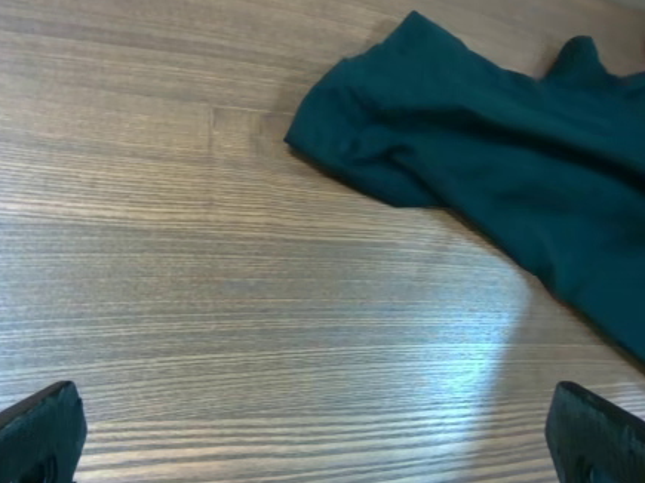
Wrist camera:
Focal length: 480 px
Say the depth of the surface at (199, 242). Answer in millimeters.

From where the picture was taken, the surface at (199, 242) is about 320 mm away.

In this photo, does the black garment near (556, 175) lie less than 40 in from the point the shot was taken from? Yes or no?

Yes

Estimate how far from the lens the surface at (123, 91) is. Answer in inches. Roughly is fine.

The surface at (123, 91) is at a depth of 13 in.

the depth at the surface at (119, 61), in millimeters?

The estimated depth of the surface at (119, 61) from the camera is 344 mm.

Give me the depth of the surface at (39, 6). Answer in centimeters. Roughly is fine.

In this image, the depth of the surface at (39, 6) is roughly 34 cm.

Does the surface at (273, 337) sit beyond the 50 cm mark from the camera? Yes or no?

No

